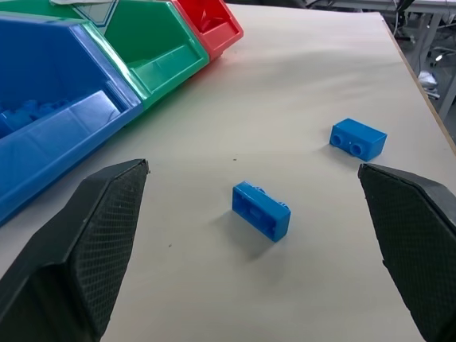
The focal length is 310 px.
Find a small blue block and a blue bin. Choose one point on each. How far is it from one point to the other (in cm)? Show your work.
Small blue block: pixel (362, 141), depth ≈ 21.2 cm
Blue bin: pixel (91, 99), depth ≈ 18.6 cm
Offset in the image plane ≈ 17.4 cm
Depth offset = 21.2 − 18.6 = 2.6 cm
Total distance = √(offset in the image plane² + depth offset²) = √(17.4² + 2.6²) = 17.6 cm
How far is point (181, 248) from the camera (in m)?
0.148
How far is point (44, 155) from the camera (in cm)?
14.9
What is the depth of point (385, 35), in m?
0.527
